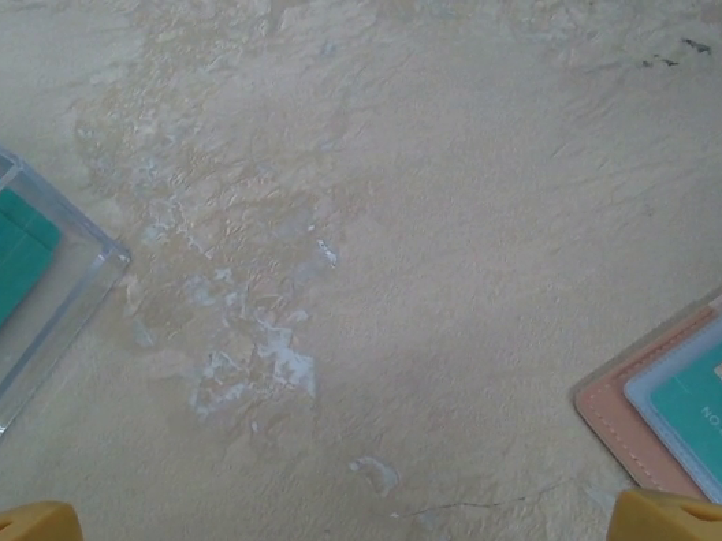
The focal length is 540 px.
1. In the direction the gripper is pointing, how far off is the teal credit card seen at 718,403?
Approximately 6.5cm
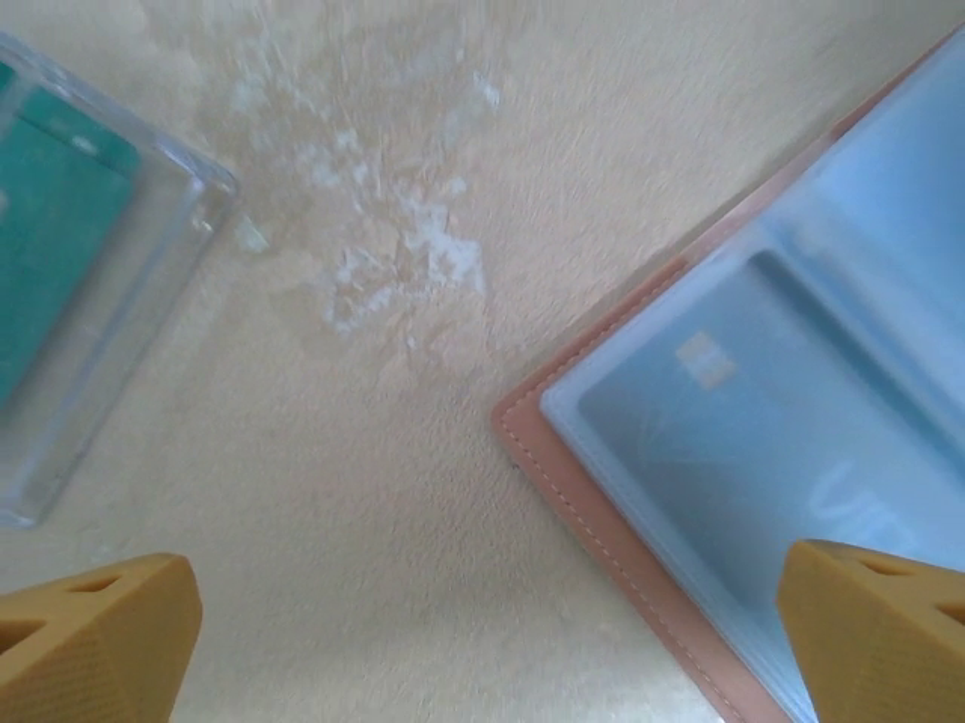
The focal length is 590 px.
2. In the direction the gripper is pointing, how far off is the wallet seen at 765,399?
Approximately 4.0cm
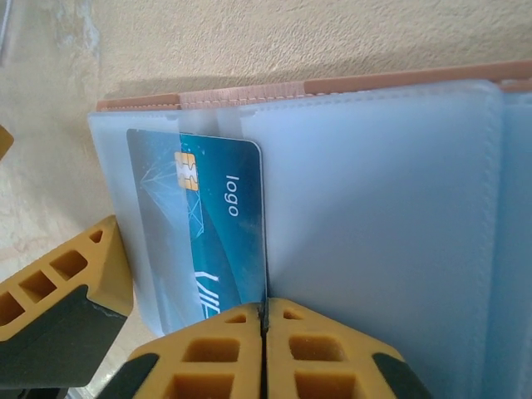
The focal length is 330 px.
3. In the direction the gripper is pointing, how far off is the blue credit card?
Approximately 2.2cm
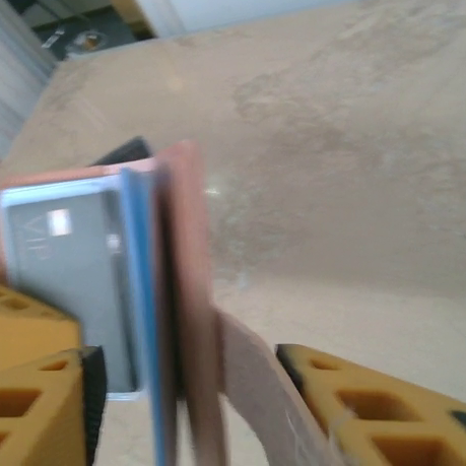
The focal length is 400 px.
4. In the direction the gripper is pointing, how far off is the grey VIP card?
Approximately 8.0cm
